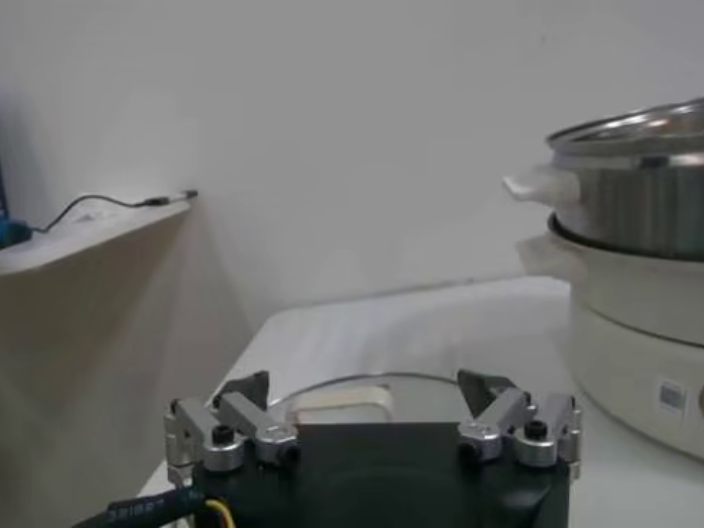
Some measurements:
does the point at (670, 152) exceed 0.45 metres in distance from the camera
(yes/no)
No
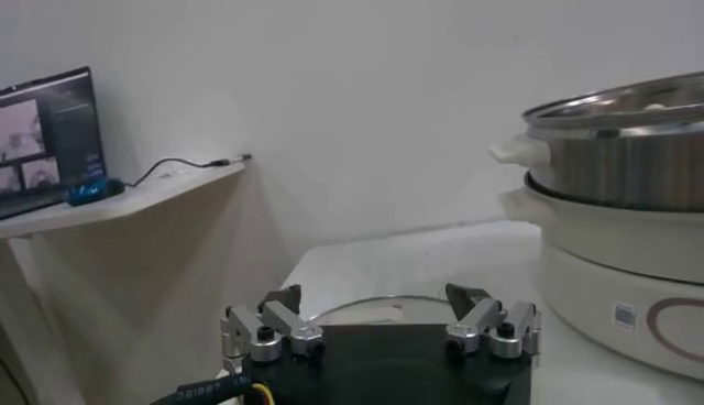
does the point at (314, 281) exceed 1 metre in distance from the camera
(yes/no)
No
